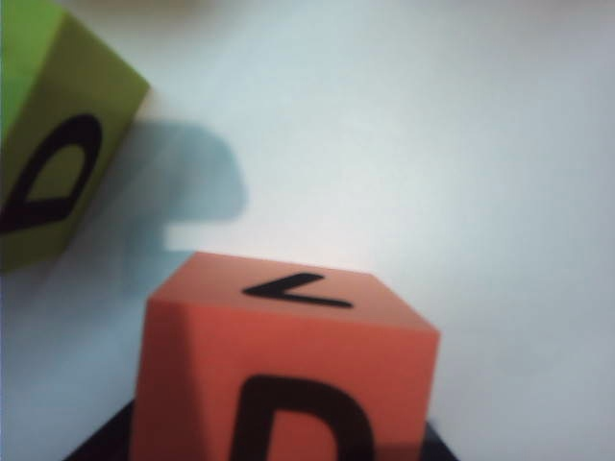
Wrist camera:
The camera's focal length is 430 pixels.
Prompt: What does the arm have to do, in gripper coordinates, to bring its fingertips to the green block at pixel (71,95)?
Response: 3 centimetres left, then 6 centimetres up, then 1 centimetre forward

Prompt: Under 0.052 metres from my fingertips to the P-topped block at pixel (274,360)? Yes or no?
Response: Yes

